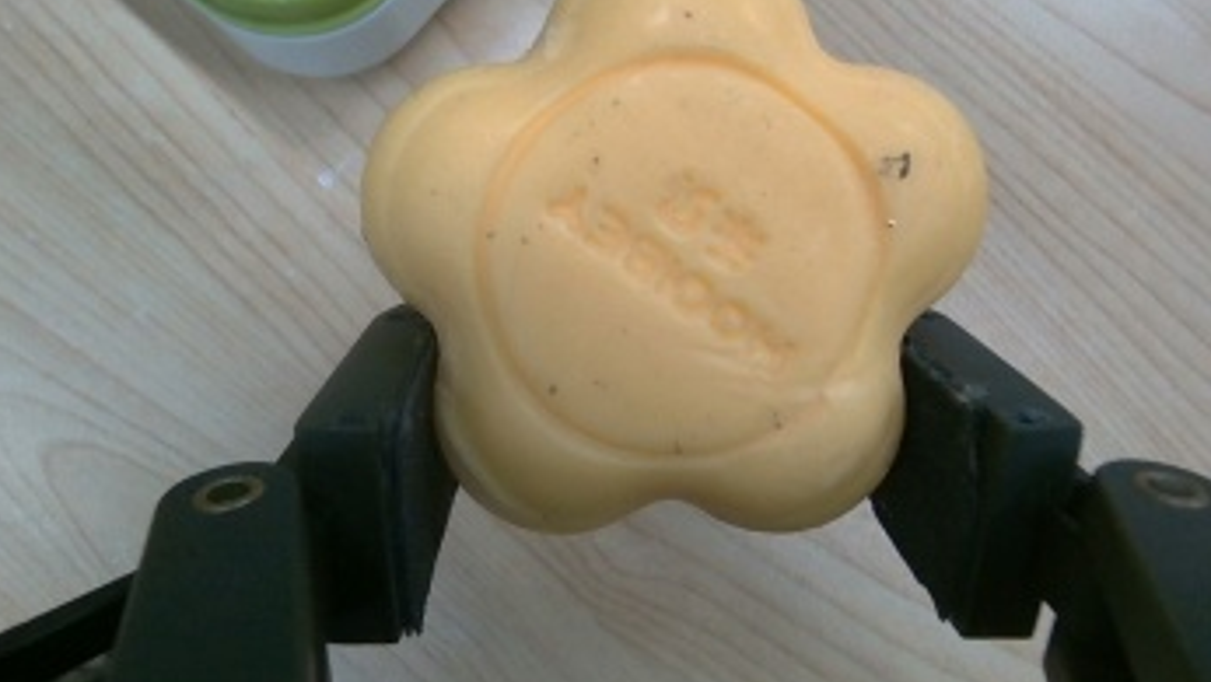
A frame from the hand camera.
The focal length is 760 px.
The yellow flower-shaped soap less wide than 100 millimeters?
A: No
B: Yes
B
